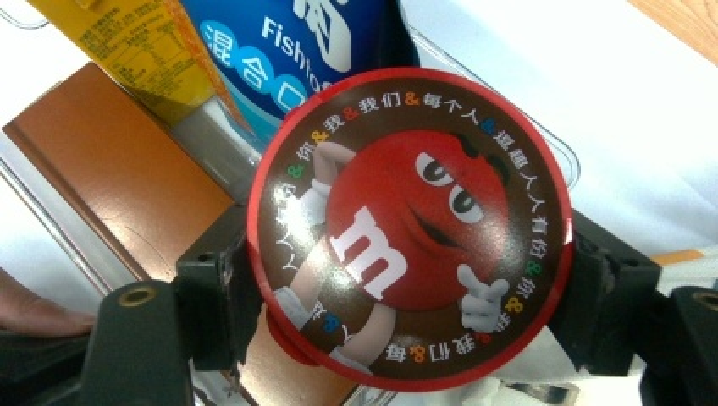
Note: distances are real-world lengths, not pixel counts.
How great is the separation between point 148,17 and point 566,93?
0.235 metres

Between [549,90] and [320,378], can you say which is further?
[549,90]

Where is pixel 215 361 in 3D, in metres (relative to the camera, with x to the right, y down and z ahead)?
(-0.027, 0.030, 0.069)

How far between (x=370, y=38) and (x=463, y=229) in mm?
48

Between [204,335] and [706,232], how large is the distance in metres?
0.266

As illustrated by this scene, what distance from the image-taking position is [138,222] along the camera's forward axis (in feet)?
0.486

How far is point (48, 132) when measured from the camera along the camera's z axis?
15.9cm

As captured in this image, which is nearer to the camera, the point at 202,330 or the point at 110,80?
the point at 202,330

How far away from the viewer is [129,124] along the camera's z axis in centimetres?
16.1

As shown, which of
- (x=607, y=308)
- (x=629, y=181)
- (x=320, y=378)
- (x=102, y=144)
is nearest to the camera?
(x=607, y=308)

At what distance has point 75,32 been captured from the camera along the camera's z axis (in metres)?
0.143

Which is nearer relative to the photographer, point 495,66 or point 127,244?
point 127,244

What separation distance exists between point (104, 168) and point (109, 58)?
49 mm

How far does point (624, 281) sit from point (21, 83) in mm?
317

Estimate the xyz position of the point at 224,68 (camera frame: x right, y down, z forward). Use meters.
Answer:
(-0.046, -0.047, 0.127)

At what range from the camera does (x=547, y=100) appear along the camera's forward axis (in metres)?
0.231

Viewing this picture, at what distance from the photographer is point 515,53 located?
0.240 metres

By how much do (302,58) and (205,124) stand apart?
15.0 centimetres

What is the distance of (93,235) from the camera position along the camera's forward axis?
207 mm

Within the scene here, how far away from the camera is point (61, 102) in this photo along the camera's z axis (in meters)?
0.164

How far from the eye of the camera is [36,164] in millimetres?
156

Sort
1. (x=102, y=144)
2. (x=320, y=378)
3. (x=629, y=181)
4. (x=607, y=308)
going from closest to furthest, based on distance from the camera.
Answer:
(x=607, y=308) < (x=320, y=378) < (x=102, y=144) < (x=629, y=181)

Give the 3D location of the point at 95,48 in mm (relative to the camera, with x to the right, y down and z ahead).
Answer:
(-110, -65, 153)
